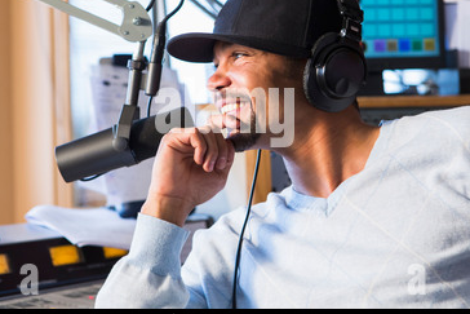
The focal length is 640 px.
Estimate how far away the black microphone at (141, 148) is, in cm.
91.7
